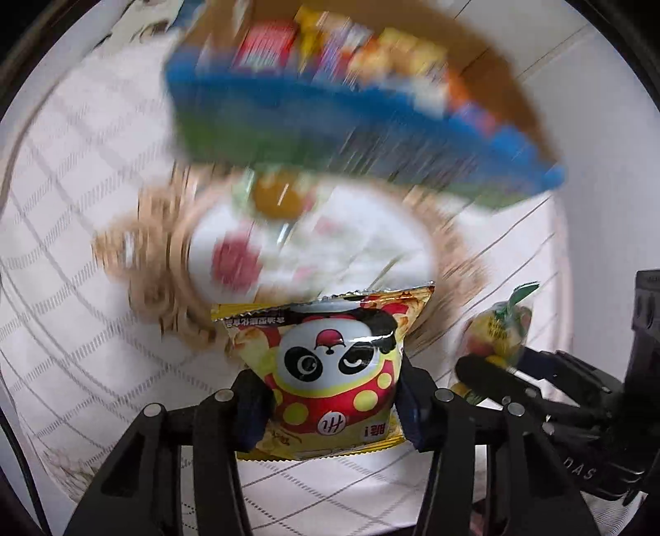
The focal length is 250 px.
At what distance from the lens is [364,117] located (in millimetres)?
126

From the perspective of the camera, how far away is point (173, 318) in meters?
0.18

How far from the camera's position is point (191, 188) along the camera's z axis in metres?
0.17

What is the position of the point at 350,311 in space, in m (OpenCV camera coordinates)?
(0.006, 0.011, 0.086)

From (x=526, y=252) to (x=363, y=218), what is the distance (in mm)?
256

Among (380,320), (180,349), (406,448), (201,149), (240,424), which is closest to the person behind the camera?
(240,424)

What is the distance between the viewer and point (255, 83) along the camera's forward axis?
93 mm

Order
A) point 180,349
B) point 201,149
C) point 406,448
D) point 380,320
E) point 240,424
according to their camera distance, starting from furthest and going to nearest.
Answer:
point 406,448 → point 180,349 → point 201,149 → point 380,320 → point 240,424

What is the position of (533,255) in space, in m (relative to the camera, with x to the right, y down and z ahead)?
(0.296, -0.035, 0.285)

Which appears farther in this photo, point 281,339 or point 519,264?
point 519,264

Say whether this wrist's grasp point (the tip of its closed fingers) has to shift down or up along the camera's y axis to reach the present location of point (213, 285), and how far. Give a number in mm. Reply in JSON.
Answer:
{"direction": "up", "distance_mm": 29}

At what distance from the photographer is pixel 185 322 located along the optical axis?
0.18 metres

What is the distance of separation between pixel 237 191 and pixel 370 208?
11.4 centimetres

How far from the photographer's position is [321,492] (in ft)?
0.67

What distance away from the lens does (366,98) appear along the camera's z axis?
0.11 meters

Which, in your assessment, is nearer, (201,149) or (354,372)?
(354,372)

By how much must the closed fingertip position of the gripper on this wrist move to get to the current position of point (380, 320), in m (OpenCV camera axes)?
(0.017, -0.020, -0.044)

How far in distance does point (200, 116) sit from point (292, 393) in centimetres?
15.2

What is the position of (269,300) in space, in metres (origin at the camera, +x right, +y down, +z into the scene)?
(-0.050, 0.017, 0.199)

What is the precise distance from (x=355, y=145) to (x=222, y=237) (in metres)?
0.12

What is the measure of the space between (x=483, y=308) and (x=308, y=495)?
0.29m

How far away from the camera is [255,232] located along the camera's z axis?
0.19m

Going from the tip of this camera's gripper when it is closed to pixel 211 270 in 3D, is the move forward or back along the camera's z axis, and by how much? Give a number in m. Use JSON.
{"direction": "forward", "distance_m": 0.055}

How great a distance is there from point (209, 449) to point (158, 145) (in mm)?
225

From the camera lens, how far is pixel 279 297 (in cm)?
20.1

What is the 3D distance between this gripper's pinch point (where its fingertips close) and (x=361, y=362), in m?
0.05

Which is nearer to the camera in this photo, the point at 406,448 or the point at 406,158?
the point at 406,158
